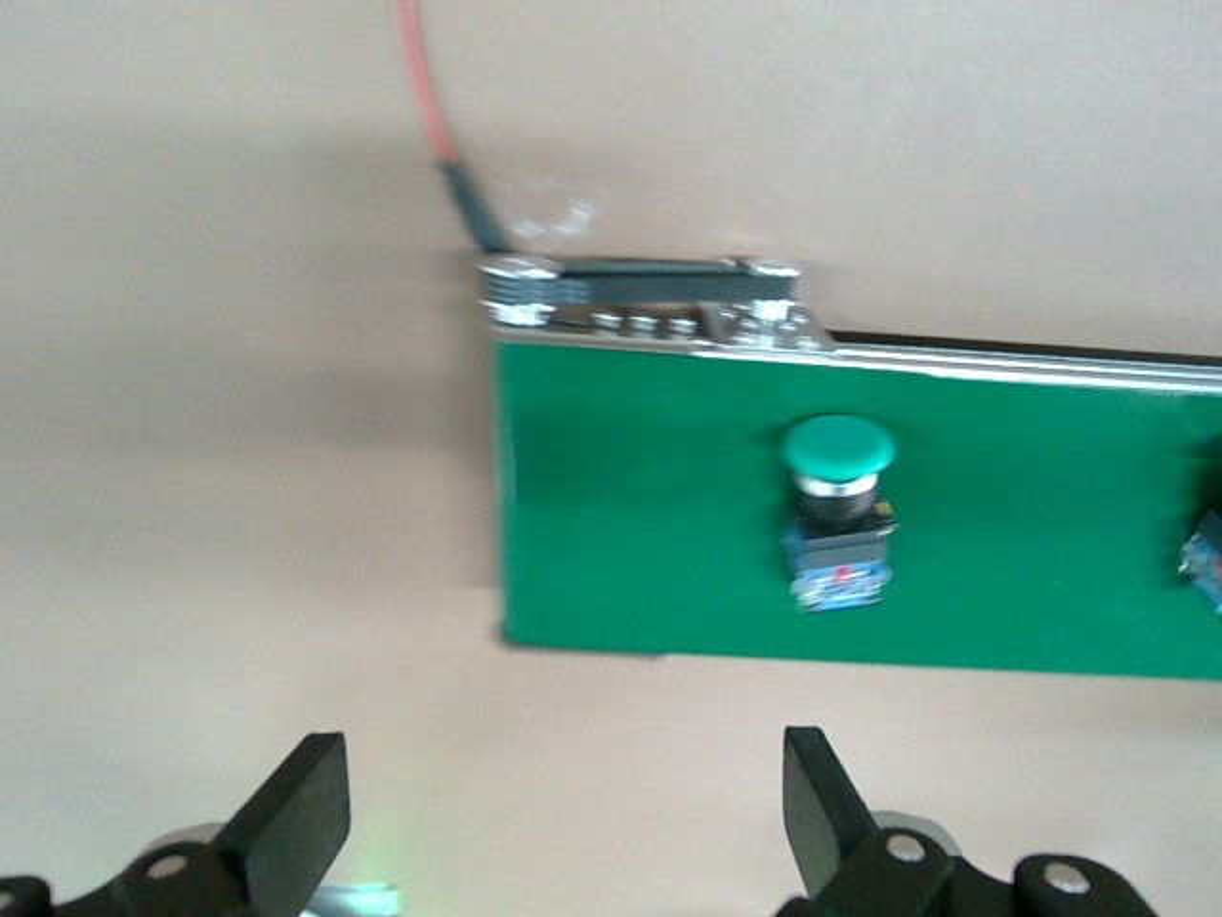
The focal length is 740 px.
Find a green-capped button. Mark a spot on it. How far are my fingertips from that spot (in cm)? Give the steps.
Where the fingertips would meet: pixel (570, 746), depth: about 16.4 cm
Green-capped button: pixel (833, 447), depth: about 28.7 cm
Forward = object depth - fingertip depth = 28.7 - 16.4 = 12.3 cm
Right of the fingertips: about 9.4 cm
Down from the fingertips: about -7.0 cm
Total distance = sqrt(forward^2 + right^2 + down^2) = sqrt(12.3^2 + 9.4^2 + (-7.0)^2) = 17.0 cm
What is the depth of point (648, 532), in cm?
31.9
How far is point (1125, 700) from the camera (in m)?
0.458
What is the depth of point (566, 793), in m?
0.505
